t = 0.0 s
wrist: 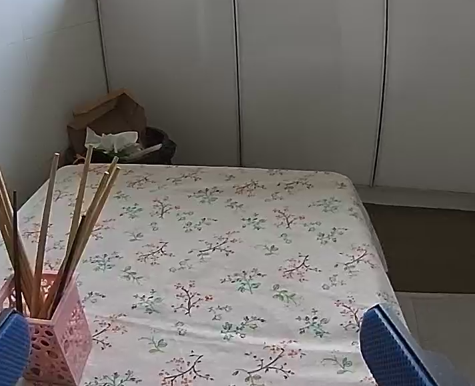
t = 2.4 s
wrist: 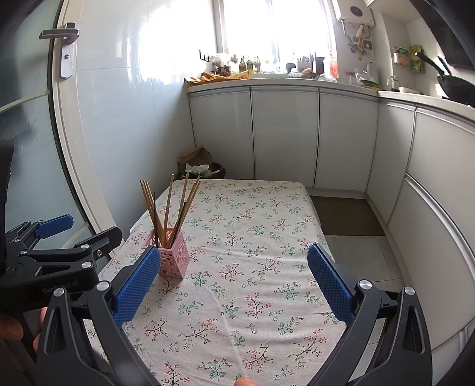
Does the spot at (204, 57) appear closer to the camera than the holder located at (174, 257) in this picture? No
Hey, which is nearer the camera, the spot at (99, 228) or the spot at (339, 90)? The spot at (99, 228)
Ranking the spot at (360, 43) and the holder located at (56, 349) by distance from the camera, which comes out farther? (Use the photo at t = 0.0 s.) The spot at (360, 43)
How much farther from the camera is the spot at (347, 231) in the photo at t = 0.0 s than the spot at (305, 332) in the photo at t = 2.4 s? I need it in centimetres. 36.2 centimetres
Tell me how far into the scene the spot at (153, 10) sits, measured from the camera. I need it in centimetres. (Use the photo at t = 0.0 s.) 105.3 centimetres
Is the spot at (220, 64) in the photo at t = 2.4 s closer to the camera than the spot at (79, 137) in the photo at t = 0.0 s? No
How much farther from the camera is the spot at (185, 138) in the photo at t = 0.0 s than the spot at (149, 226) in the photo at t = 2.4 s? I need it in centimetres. 67.2 centimetres
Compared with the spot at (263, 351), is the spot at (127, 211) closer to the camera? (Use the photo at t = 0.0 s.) No
